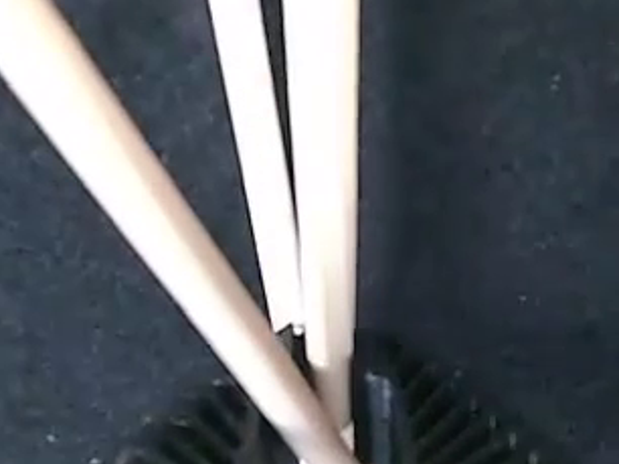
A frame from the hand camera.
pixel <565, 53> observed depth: 114 mm
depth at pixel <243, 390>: 116 mm
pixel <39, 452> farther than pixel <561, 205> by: 35 mm
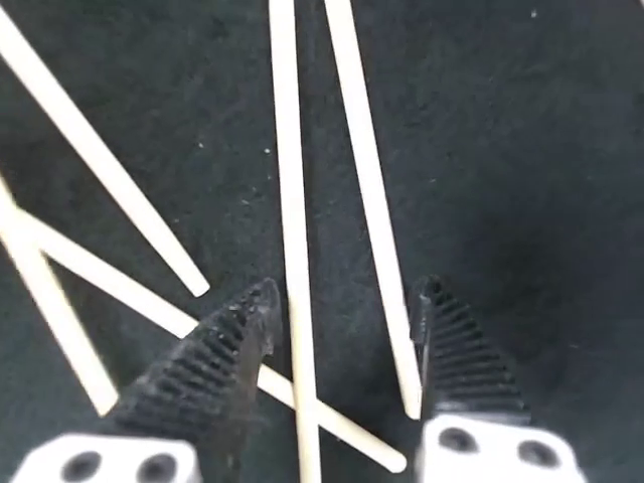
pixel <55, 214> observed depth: 116 mm
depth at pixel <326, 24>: 115 mm
